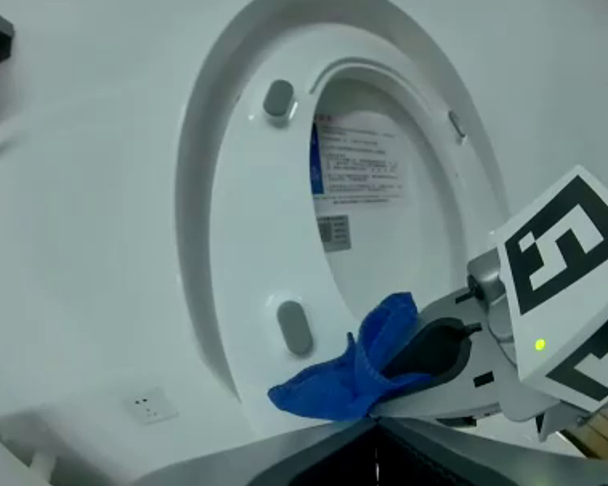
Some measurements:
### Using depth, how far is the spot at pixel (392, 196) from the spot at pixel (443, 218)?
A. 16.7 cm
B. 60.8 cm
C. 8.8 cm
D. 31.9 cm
C

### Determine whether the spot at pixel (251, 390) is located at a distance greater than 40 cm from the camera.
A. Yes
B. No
B

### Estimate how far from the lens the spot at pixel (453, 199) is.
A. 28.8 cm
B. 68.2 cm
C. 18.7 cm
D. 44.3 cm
A

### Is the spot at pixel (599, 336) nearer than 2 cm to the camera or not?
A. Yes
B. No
B

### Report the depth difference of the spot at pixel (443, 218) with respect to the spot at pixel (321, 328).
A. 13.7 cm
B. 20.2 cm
A

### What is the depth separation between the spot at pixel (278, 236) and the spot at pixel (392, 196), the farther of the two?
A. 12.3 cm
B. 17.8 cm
A

